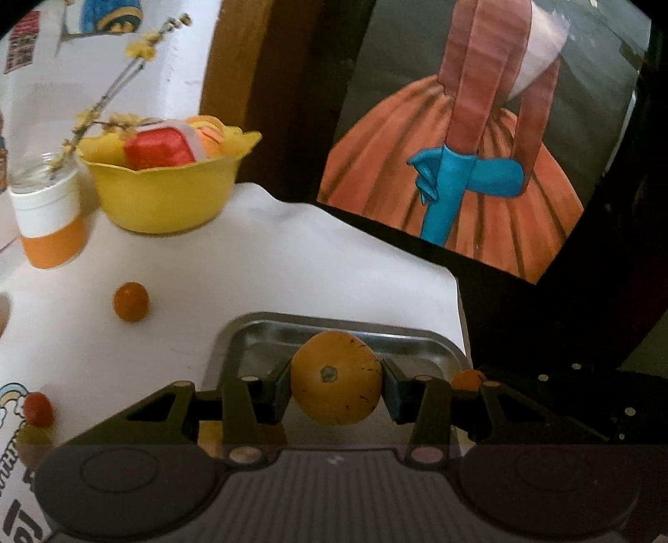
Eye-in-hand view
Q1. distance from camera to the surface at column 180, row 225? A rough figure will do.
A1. 29cm

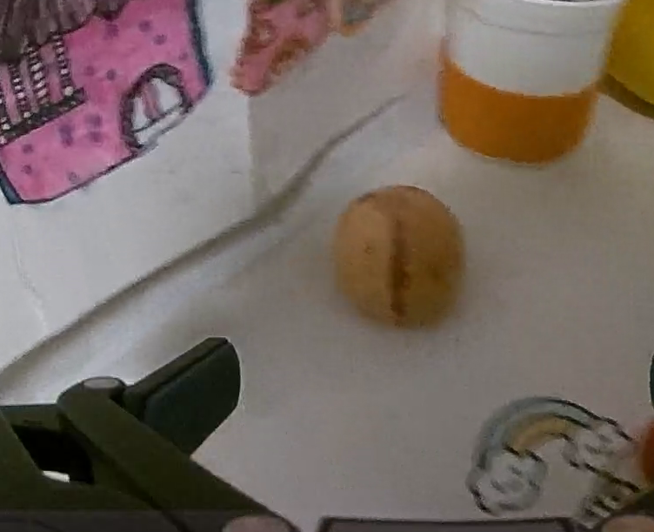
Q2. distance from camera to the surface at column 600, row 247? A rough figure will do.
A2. 26cm

